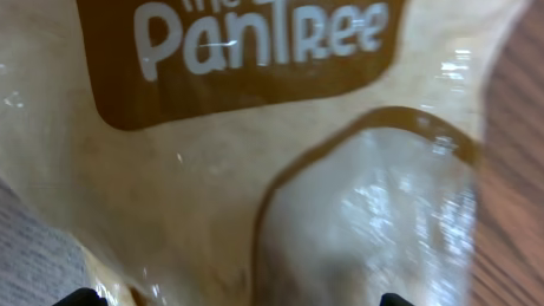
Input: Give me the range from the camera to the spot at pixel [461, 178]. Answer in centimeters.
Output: 13.7 centimeters.
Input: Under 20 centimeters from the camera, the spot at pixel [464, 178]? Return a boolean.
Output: True
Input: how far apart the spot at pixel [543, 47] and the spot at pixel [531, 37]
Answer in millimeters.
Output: 6 millimeters.
